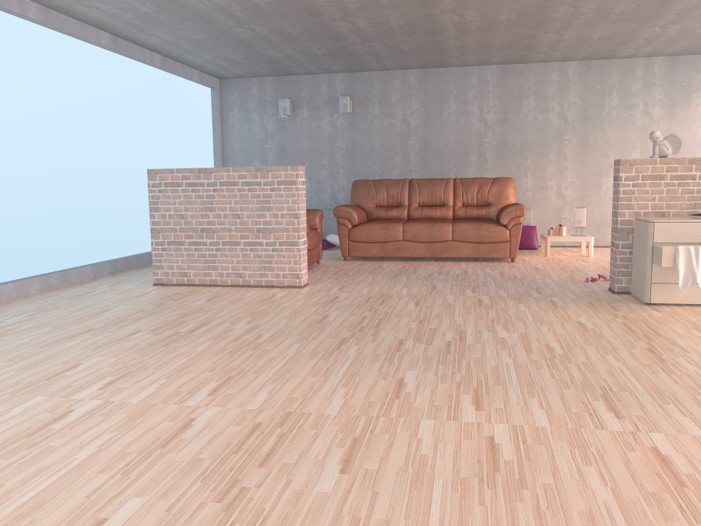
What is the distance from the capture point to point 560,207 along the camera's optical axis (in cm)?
828

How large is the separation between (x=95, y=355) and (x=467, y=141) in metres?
6.35

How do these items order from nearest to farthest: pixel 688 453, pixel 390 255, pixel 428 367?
pixel 688 453 → pixel 428 367 → pixel 390 255

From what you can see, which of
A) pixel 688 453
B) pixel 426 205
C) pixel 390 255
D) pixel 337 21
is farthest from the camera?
pixel 426 205

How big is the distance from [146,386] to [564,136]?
699 centimetres

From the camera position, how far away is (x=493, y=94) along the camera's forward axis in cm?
826

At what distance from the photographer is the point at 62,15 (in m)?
5.53

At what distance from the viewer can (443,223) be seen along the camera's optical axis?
692 centimetres

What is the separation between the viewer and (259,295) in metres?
4.98

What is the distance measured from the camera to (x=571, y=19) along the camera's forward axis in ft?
19.6

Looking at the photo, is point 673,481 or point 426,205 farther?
point 426,205

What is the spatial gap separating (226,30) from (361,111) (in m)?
2.83

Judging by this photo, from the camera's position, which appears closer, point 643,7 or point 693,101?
point 643,7

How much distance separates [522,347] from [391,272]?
2.93m

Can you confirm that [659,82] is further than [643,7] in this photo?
Yes

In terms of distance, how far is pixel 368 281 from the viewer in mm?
5604

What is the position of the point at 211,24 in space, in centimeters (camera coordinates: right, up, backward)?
(-137, 234, -597)

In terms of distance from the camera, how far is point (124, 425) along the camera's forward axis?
2284 millimetres

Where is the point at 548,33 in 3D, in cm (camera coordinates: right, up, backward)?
(212, 246, -650)

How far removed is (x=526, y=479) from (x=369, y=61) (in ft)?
22.4

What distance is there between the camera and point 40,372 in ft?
9.70

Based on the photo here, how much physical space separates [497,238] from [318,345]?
3.91 m

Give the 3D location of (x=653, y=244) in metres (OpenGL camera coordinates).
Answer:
(2.20, 0.14, -4.41)
